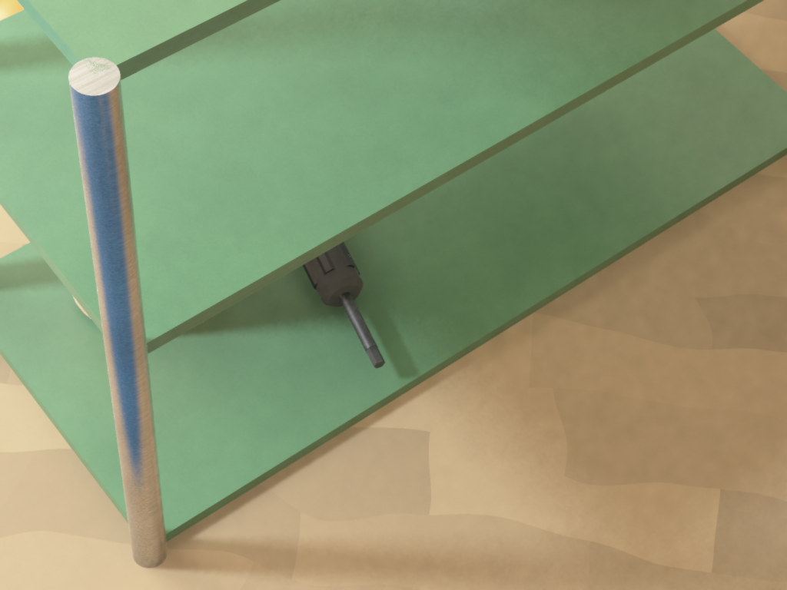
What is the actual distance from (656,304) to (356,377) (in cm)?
17.0

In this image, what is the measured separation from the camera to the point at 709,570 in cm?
87.1

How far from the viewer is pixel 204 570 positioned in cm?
85.5

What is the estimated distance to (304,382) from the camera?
35.81 inches

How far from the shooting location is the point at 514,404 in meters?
0.919

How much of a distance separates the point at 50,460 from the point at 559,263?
286mm

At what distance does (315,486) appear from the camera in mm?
885

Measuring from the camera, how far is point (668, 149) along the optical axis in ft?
3.321

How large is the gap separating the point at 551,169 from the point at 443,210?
6.8cm

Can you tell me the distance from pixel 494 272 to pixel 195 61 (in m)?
0.225

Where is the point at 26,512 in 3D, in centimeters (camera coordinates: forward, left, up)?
(86.8, 17.7, -10.5)

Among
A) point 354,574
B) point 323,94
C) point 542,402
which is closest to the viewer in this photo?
point 323,94

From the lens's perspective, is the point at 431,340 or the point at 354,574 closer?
the point at 354,574

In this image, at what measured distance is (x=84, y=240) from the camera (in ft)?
2.456

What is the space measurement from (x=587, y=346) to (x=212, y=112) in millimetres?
258

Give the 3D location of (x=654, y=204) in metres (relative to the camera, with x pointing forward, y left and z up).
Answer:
(0.989, -0.143, 0.050)

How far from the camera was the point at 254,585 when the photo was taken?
2.796ft

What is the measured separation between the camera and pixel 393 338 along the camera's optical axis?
928 millimetres

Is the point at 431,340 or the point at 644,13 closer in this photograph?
the point at 644,13

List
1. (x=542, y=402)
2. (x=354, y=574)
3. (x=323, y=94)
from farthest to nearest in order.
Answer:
(x=542, y=402) > (x=354, y=574) > (x=323, y=94)

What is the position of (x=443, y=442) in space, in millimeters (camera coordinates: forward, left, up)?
(903, -25, -74)

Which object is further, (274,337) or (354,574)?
(274,337)

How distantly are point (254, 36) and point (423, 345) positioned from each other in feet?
0.641
